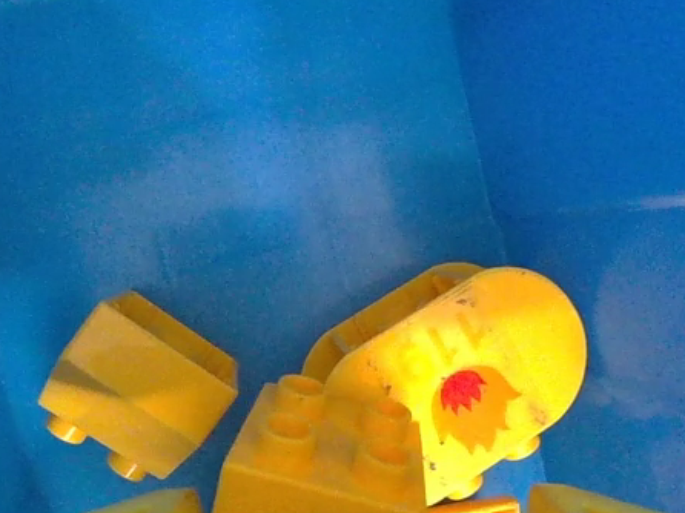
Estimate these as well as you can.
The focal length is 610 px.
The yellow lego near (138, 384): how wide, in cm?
3.1
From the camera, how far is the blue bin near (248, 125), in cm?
14.5
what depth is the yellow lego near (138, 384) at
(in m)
0.115
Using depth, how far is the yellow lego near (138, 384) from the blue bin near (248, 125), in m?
0.067
